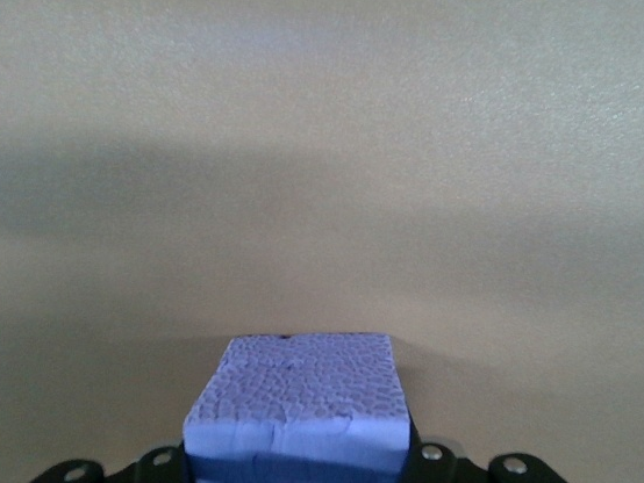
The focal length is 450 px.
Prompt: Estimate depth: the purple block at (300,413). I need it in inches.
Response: 4.4 in.

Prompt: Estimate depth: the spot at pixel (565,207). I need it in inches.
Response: 6.0 in.

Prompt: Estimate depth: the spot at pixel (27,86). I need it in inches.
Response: 6.1 in.

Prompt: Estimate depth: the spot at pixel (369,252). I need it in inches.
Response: 6.3 in.

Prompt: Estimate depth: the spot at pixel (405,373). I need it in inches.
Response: 6.7 in.

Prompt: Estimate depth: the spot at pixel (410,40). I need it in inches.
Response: 5.6 in.

